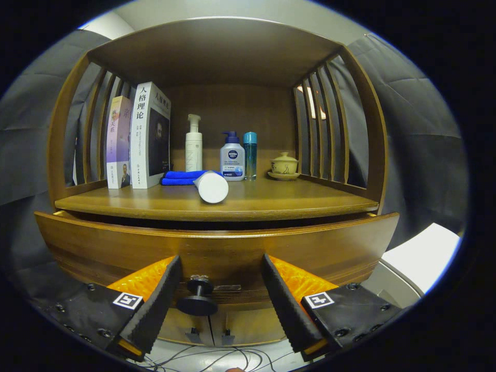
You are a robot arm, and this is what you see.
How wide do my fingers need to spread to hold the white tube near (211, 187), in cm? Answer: ~3.8 cm
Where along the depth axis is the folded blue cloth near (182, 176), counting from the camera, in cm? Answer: ~35.3 cm
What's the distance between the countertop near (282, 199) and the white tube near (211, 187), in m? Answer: ~0.100 m
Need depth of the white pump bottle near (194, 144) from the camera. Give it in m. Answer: ~0.399 m
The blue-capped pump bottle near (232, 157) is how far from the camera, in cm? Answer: ~39.5 cm
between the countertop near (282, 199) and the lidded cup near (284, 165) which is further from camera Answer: the lidded cup
